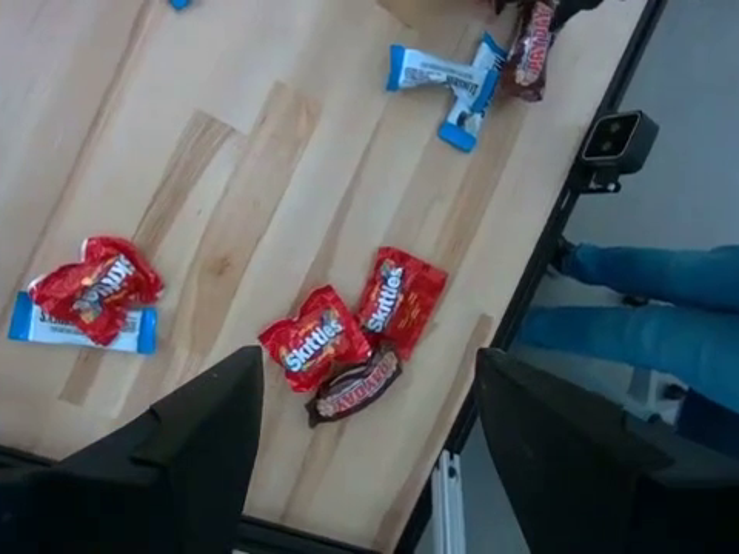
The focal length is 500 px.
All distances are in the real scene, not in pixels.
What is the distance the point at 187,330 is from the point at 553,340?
1106 mm

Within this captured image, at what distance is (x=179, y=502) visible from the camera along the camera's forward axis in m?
0.06

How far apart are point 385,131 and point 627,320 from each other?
0.84m

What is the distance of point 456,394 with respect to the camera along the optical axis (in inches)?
18.26

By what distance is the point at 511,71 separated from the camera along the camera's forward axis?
0.42 m

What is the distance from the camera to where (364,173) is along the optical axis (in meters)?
0.41

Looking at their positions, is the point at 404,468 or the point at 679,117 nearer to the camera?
the point at 404,468

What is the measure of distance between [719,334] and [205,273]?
85.5 centimetres

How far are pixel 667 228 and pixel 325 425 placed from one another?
62.56 inches

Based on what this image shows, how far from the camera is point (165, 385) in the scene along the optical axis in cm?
36.9

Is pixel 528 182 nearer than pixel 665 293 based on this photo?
Yes

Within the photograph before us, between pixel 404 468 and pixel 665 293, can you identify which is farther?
pixel 665 293

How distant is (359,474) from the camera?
0.44m

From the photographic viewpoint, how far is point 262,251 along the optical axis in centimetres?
38.4

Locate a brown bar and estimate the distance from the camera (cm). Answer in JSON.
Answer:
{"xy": [353, 394], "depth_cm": 39.3}

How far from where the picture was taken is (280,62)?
37.3cm

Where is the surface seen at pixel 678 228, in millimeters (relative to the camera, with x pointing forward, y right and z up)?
(1665, 974, 154)

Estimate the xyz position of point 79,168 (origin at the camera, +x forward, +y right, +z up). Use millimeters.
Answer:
(331, -203, 76)
